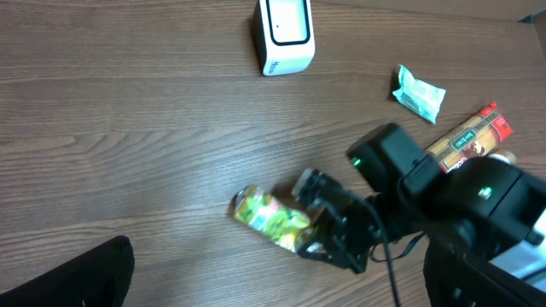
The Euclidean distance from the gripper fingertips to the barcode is thirty-one centimetres.
